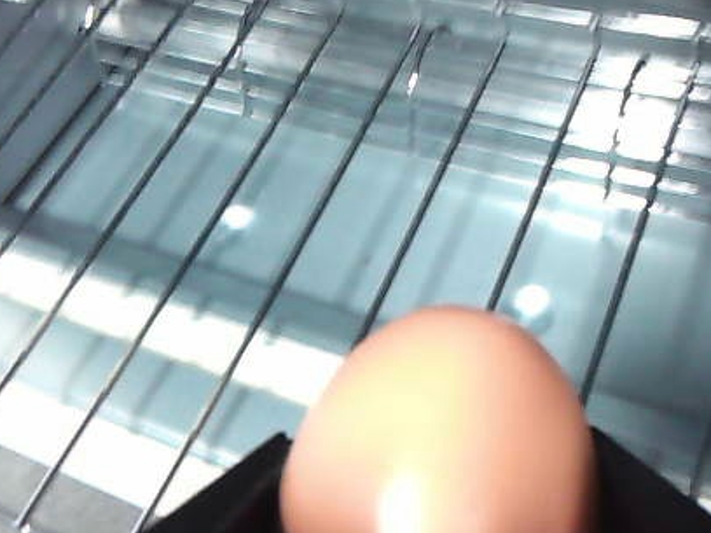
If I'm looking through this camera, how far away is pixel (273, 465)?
Around 4.3 inches.
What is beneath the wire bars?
A pale bluish, shiny surface is beneath the wire bars.
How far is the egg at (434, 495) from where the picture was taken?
Around 3.4 inches.
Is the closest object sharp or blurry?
Blurry
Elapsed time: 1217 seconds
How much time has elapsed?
1217 seconds have elapsed.
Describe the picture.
A blurry orange-brown, egg-shaped object is held close to the camera above a metal wire rack over a pale bluish surface.
